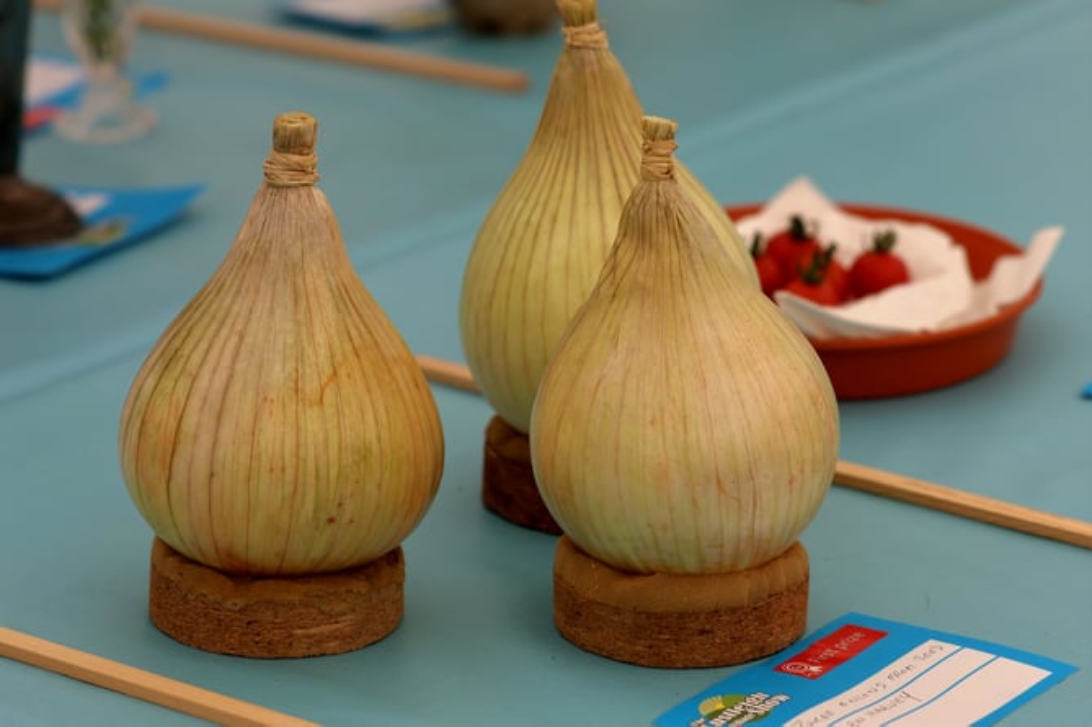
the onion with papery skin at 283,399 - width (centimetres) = 13
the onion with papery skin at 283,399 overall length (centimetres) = 20
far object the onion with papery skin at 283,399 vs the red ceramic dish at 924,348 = red ceramic dish
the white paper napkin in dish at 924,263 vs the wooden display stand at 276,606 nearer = wooden display stand
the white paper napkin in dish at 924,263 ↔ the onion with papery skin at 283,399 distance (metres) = 0.54
